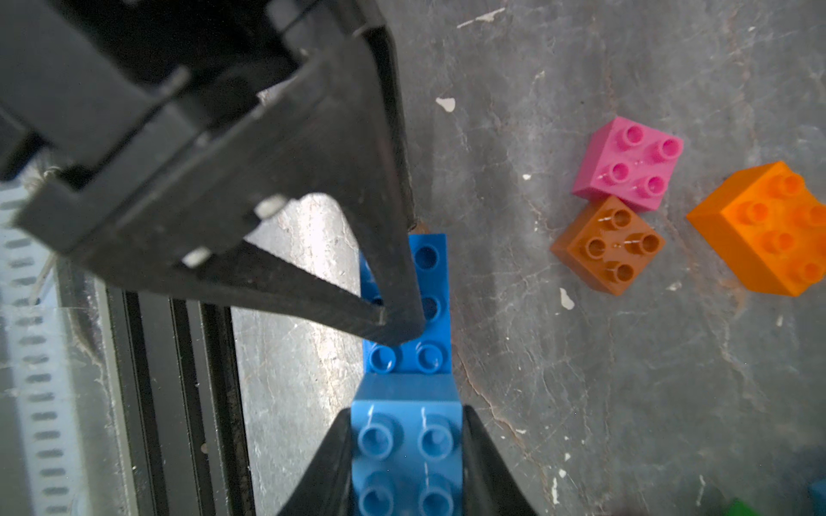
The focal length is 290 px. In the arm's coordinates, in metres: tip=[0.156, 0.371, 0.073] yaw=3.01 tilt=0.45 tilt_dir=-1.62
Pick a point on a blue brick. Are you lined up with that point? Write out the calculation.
Blue brick: pixel (405, 450)
Going straight down, the gripper lands at: (406, 422)
Error right in the image ≈ 0.000 m
Error up in the image ≈ 0.002 m
Image right, in the arm's axes = (cos(yaw), sin(yaw)) = (cos(3.01), sin(3.01)) = (-0.991, 0.131)
Image up, in the arm's axes = (-sin(yaw), cos(yaw)) = (-0.131, -0.991)
Move = error right · image right + error up · image up = 0.000 · (-0.991, 0.131) + 0.002 · (-0.131, -0.991) = (0.000, -0.002) m
Goal = tip + move = (0.156, 0.371) + (0.000, -0.002) = (0.156, 0.369) m
Distance to move = √(0.000² + (-0.002)²) = 0.002 m
Lined up (within 0.02 m)? 0.002 < 0.02, so yes
